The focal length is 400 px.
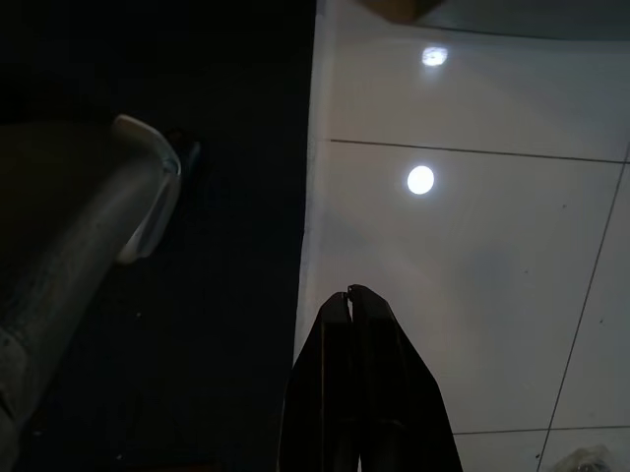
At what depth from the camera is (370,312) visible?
3.44 inches

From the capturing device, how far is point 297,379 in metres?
0.080

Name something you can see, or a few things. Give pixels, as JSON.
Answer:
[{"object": "black mat", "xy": [237, 324]}, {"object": "white floor tiles", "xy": [472, 256]}]

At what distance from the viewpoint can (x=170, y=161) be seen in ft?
0.760

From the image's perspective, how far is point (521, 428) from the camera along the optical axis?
852mm

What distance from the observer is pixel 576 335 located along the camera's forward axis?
0.804 m

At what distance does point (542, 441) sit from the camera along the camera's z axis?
85.9 cm
